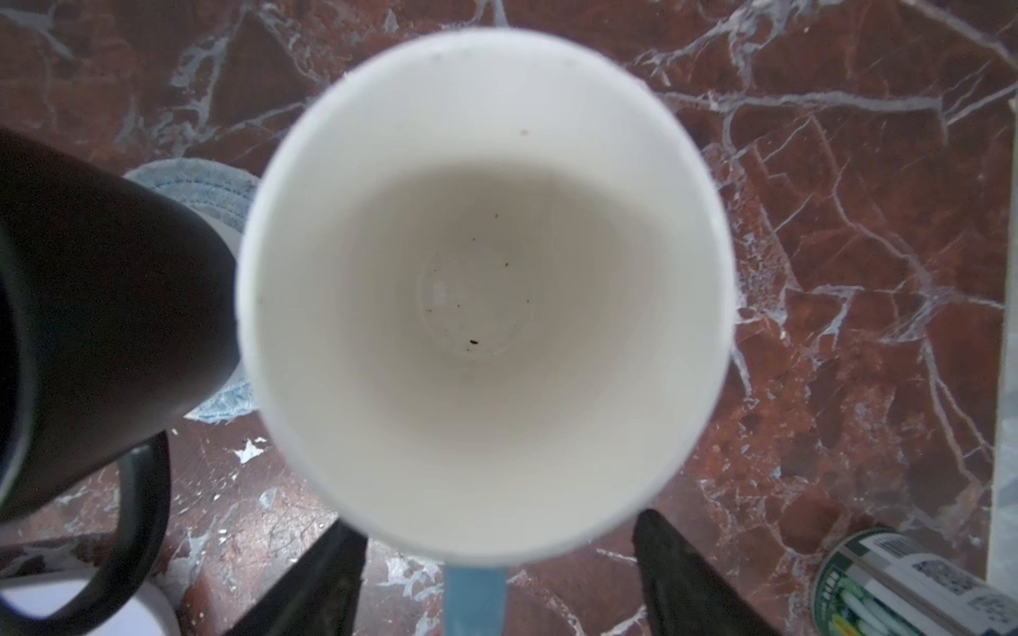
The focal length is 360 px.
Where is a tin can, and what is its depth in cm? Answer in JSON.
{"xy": [888, 588], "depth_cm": 17.6}
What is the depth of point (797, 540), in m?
0.20
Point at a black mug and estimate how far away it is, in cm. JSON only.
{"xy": [118, 327], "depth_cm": 7.5}
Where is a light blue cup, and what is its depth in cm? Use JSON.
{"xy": [485, 279], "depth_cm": 16.1}
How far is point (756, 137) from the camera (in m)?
0.18
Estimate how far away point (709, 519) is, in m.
0.19
